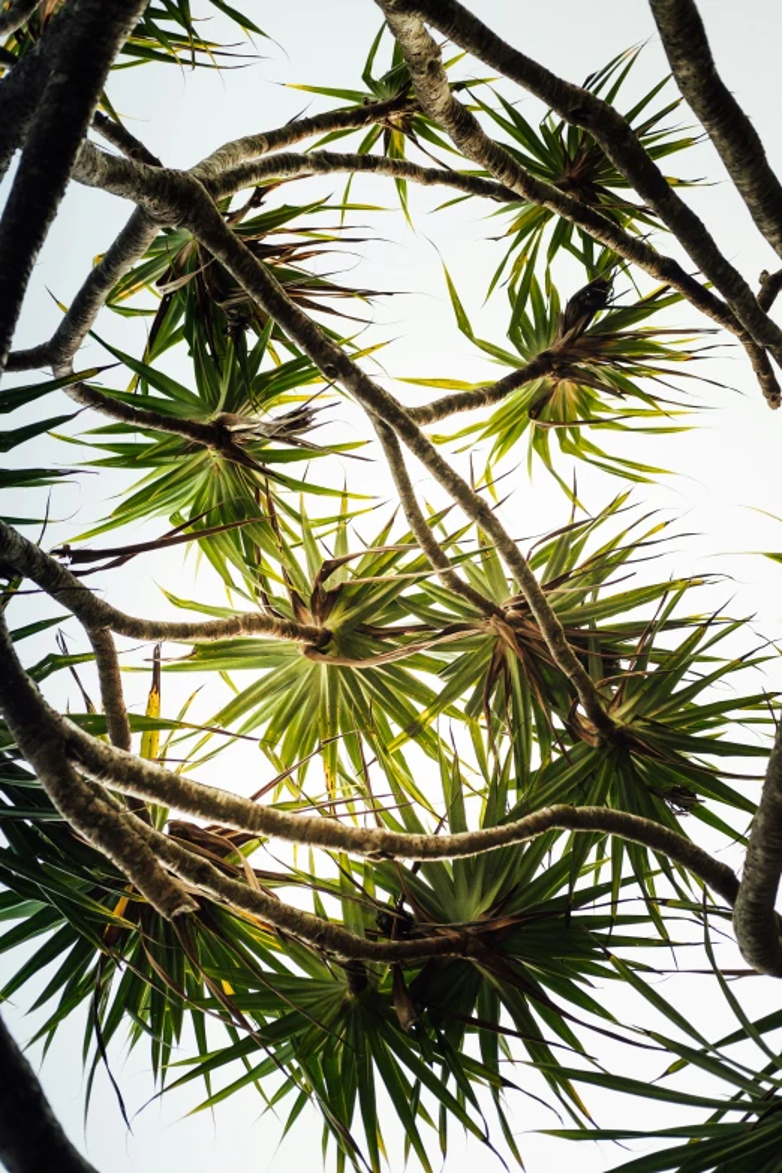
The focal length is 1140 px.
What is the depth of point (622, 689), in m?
3.905
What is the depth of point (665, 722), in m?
3.941
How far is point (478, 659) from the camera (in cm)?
425.3
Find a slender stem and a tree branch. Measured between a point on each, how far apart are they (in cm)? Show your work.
Slender stem: pixel (352, 167), depth ≈ 402.1 cm
Tree branch: pixel (376, 839), depth ≈ 277.0 cm
Offset across the image ≈ 209.2 cm
Depth offset = 402.1 - 277.0 = 125.1 cm
Straight-line distance = √(offset across the image² + depth offset²) = √(209.2² + 125.1²) = 243.8 cm
